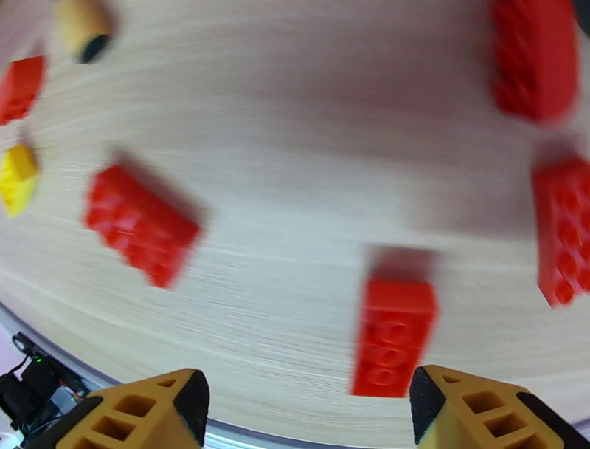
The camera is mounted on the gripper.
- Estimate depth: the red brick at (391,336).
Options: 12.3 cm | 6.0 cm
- 12.3 cm
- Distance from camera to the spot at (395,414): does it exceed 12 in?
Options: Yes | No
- No
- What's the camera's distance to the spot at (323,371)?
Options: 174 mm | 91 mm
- 174 mm
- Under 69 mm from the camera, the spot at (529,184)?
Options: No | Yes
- No
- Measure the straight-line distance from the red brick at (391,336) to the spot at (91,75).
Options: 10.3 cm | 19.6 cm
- 19.6 cm
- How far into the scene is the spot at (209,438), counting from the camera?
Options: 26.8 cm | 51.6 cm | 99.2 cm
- 26.8 cm
